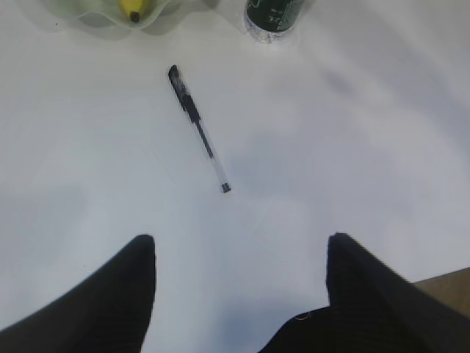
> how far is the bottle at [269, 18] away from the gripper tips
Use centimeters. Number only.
32.1
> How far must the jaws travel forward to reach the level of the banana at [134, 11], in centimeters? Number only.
29.1
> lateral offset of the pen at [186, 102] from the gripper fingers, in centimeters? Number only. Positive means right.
-5.6
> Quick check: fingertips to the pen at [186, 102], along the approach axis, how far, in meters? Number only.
0.285
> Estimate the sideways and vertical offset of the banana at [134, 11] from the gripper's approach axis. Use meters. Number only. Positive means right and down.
(-0.104, -0.085)
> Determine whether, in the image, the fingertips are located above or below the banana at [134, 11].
below
